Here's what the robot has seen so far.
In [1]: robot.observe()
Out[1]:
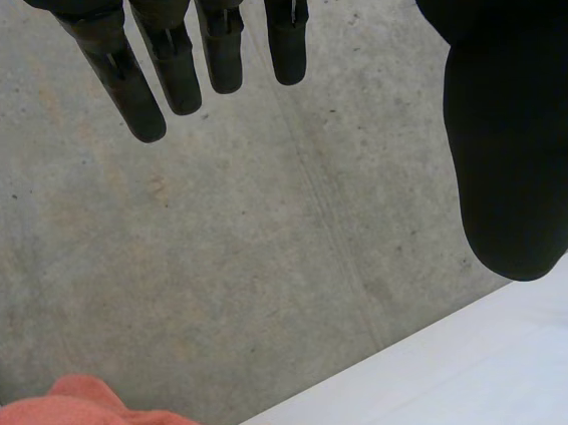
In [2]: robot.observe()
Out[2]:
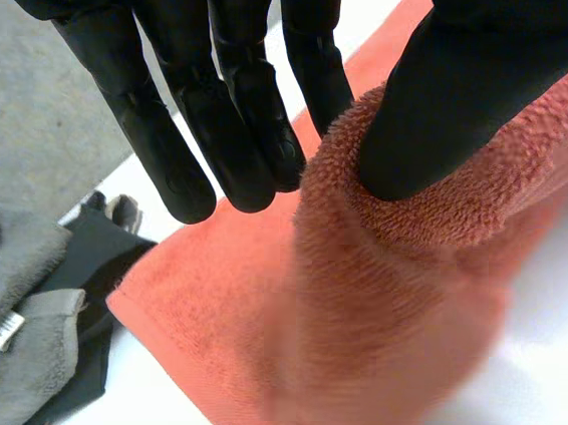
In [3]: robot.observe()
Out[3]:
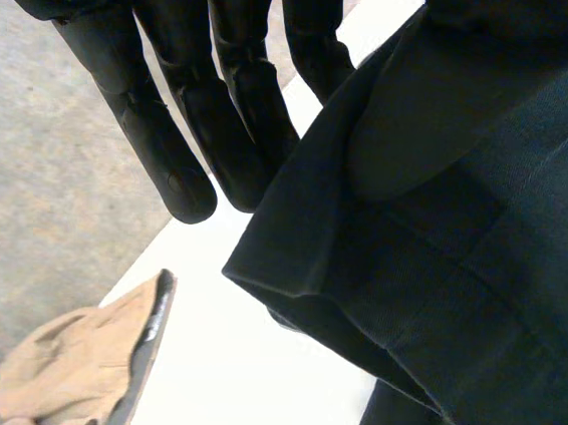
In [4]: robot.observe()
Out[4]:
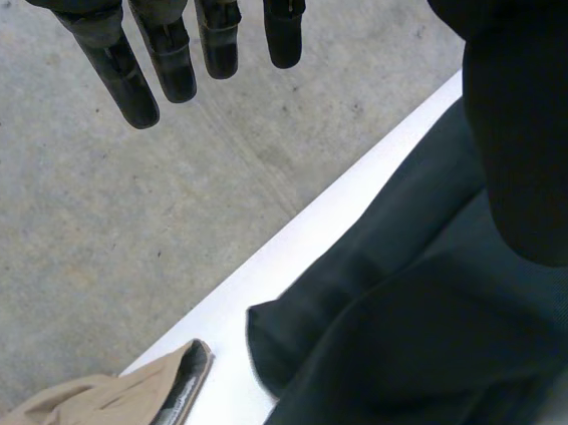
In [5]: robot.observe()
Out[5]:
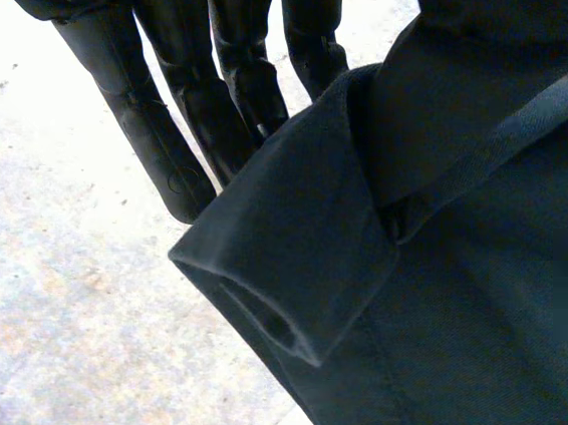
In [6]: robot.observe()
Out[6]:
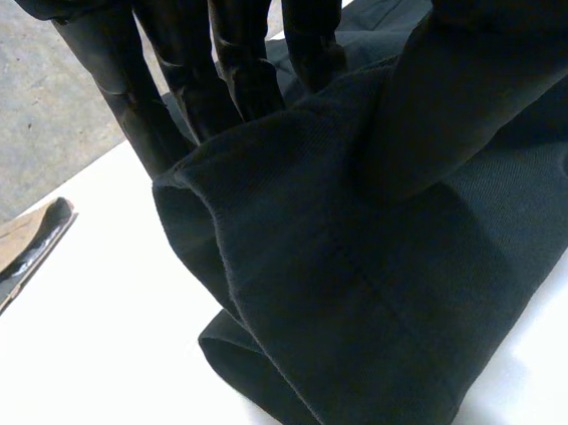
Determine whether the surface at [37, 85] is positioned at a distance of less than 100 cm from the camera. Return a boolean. True
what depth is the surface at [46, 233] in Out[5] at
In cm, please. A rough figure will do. 67 cm
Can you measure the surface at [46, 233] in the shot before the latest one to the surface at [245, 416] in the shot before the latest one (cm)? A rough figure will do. 47 cm
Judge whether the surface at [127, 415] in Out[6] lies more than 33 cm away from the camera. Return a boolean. False
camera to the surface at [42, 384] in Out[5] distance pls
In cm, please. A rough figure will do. 63 cm
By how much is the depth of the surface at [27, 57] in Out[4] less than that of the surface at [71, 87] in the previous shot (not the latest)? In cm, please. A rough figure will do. 17 cm
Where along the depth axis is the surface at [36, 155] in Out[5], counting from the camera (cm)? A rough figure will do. 69 cm
